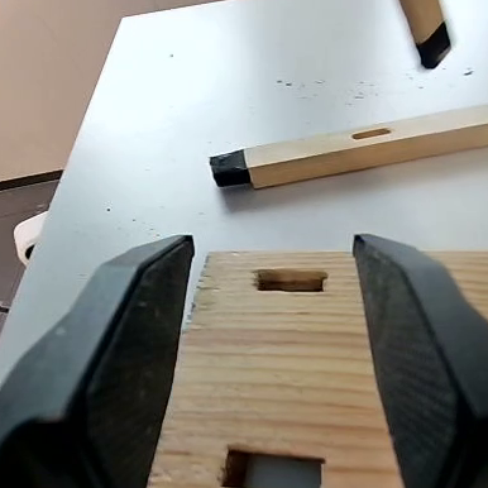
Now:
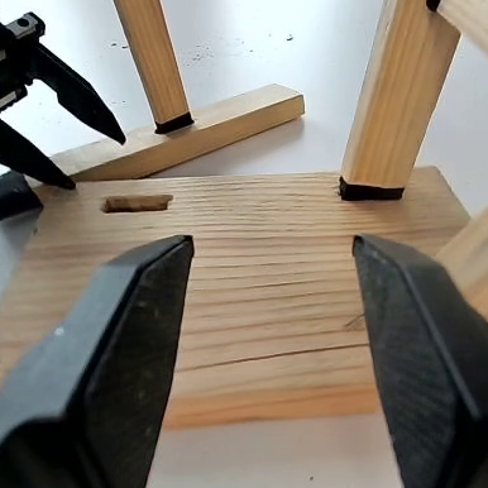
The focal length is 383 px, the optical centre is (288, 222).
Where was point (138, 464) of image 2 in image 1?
on the gripper
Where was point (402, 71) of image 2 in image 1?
out of view
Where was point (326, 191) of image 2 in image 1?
out of view
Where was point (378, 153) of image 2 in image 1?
out of view
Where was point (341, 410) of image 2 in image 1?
out of view
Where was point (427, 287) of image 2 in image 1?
on the gripper
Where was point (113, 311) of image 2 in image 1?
on the gripper
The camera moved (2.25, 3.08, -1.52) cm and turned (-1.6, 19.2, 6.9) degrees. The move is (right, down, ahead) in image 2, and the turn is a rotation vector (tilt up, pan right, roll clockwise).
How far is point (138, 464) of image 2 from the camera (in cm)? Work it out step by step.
In image 1: it moves with the camera, so can't triangulate
Estimated depth ~ 7.0 cm
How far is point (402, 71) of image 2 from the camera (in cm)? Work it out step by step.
In image 1: out of view, so can't triangulate
Estimated depth ~ 18.8 cm
